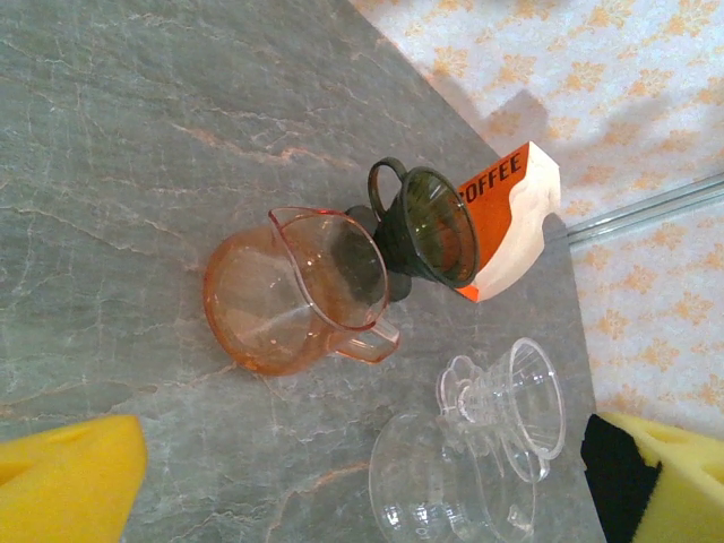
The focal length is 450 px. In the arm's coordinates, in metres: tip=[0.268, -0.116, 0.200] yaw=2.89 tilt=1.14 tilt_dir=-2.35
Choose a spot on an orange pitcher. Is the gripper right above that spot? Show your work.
Orange pitcher: at (301, 304)
Spot straight below the gripper: (76, 463)
Offset right in the picture ≈ 0.078 m
Offset up in the picture ≈ 0.085 m
Picture right, in the arm's axes = (cos(yaw), sin(yaw)) = (cos(2.89), sin(2.89)) = (-0.969, 0.249)
Picture up, in the arm's axes = (-sin(yaw), cos(yaw)) = (-0.249, -0.969)
Move = offset right × picture right + offset up × picture up = 0.078 × (-0.969, 0.249) + 0.085 × (-0.249, -0.969) = (-0.097, -0.063) m
Target = tip + move = (0.268, -0.116) + (-0.097, -0.063) = (0.171, -0.179) m
Length of the move = √((-0.097)² + (-0.063)²) = 0.116 m
Lined up (within 0.02 m)? 0.116 ≥ 0.02, so no
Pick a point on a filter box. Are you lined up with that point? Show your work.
Filter box: at (509, 220)
Spot straight below the gripper: (76, 463)
Offset right in the picture ≈ 0.319 m
Offset up in the picture ≈ 0.239 m
Picture right, in the arm's axes = (cos(yaw), sin(yaw)) = (cos(2.89), sin(2.89)) = (-0.969, 0.249)
Picture up, in the arm's axes = (-sin(yaw), cos(yaw)) = (-0.249, -0.969)
Move = offset right × picture right + offset up × picture up = 0.319 × (-0.969, 0.249) + 0.239 × (-0.249, -0.969) = (-0.369, -0.152) m
Target = tip + move = (0.268, -0.116) + (-0.369, -0.152) = (-0.101, -0.268) m
Length of the move = √((-0.369)² + (-0.152)²) = 0.399 m
Lined up (within 0.02 m)? 0.399 ≥ 0.02, so no
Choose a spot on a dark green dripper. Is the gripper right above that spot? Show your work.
Dark green dripper: at (431, 226)
Spot straight below the gripper: (76, 463)
Offset right in the picture ≈ 0.228 m
Offset up in the picture ≈ 0.206 m
Picture right, in the arm's axes = (cos(yaw), sin(yaw)) = (cos(2.89), sin(2.89)) = (-0.969, 0.249)
Picture up, in the arm's axes = (-sin(yaw), cos(yaw)) = (-0.249, -0.969)
Move = offset right × picture right + offset up × picture up = 0.228 × (-0.969, 0.249) + 0.206 × (-0.249, -0.969) = (-0.272, -0.143) m
Target = tip + move = (0.268, -0.116) + (-0.272, -0.143) = (-0.004, -0.259) m
Length of the move = √((-0.272)² + (-0.143)²) = 0.307 m
Lined up (within 0.02 m)? 0.307 ≥ 0.02, so no
